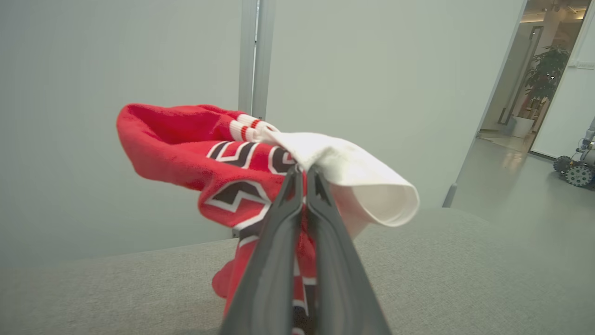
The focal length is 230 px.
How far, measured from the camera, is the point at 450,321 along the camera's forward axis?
26.5 centimetres

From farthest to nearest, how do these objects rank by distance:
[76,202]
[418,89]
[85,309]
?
[418,89], [76,202], [85,309]

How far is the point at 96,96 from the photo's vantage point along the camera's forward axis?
1.454ft

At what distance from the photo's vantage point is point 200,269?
29.7 centimetres

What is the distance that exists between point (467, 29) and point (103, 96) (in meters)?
1.030

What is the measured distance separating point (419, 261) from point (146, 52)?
64.2cm

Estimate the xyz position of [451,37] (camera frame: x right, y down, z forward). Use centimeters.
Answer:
(49.0, -38.7, 69.9)

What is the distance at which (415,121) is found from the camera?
2.564 ft

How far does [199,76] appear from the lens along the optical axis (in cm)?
49.8

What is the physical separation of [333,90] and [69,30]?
576 millimetres

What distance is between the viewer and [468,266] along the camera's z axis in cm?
36.7

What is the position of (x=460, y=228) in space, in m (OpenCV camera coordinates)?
(0.356, 0.150, 0.481)

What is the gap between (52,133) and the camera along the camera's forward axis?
0.436 meters

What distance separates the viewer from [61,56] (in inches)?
15.66

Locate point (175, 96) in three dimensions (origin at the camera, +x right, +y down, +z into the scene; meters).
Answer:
(-0.270, -0.141, 0.495)

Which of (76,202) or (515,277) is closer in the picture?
(515,277)

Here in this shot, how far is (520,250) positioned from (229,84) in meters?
0.716

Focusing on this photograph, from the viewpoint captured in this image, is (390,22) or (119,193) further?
(390,22)

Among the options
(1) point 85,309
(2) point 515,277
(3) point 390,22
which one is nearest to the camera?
(1) point 85,309

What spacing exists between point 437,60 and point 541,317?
0.700m

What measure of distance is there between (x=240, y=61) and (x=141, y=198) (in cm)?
41.1

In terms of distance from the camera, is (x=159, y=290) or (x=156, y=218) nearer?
(x=159, y=290)

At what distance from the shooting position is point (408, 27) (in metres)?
0.635
